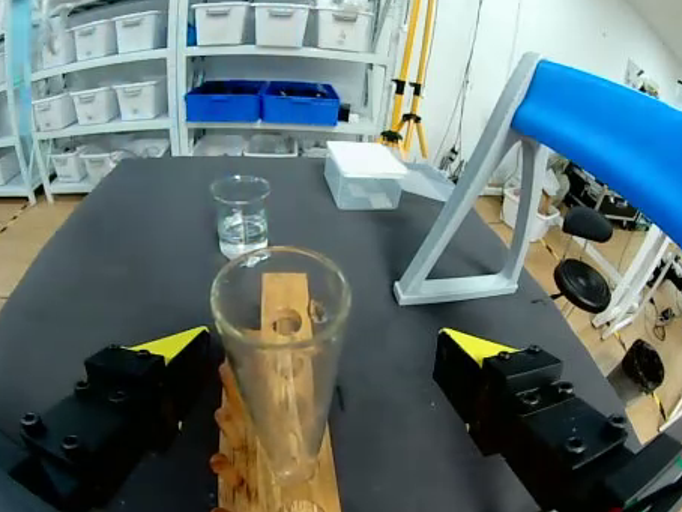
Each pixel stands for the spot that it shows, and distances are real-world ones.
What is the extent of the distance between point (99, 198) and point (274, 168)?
1.078 feet

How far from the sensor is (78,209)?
0.380 meters

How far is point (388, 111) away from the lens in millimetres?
1680

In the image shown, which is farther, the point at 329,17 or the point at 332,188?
the point at 329,17

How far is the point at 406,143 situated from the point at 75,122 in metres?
2.211

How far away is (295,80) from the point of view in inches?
76.22

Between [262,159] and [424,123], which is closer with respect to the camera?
[262,159]

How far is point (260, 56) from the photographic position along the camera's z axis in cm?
177.9

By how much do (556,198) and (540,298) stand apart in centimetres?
269.1

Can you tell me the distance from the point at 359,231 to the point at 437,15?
2.246m

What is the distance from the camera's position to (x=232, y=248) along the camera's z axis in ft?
1.139

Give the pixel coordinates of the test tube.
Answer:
(278, 383)

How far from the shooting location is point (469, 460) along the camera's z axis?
0.654 feet

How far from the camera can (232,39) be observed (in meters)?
1.255

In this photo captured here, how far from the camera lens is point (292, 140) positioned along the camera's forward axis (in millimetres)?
1973

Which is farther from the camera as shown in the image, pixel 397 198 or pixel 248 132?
pixel 248 132

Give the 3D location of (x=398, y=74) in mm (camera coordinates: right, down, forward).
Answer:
(339, -1012, 1554)

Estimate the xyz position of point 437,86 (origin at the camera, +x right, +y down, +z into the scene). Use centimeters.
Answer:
(75.8, -127.0, 208.6)
